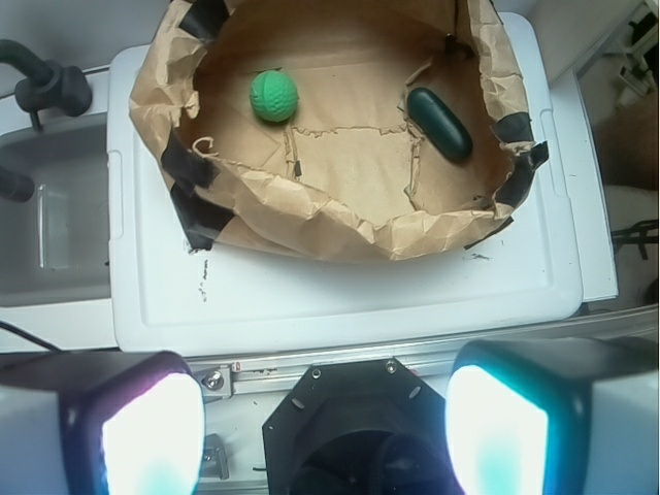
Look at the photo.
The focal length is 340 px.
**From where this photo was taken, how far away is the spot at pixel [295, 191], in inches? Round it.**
8

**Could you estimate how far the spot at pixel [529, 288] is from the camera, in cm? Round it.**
30

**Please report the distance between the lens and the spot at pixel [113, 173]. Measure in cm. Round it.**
31

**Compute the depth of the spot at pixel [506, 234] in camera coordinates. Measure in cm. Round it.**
30

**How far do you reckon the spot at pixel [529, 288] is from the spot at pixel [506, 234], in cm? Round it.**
5

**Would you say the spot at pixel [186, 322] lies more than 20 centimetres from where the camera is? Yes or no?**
Yes

